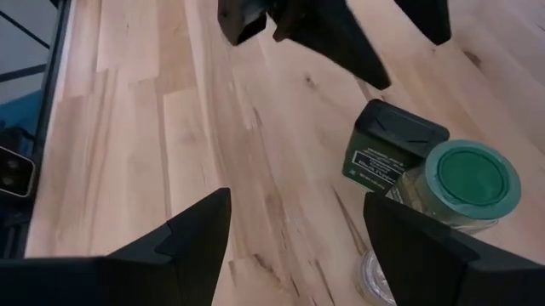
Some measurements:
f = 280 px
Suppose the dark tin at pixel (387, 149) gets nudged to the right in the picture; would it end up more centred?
No
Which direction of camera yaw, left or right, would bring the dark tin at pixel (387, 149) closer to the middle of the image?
Right
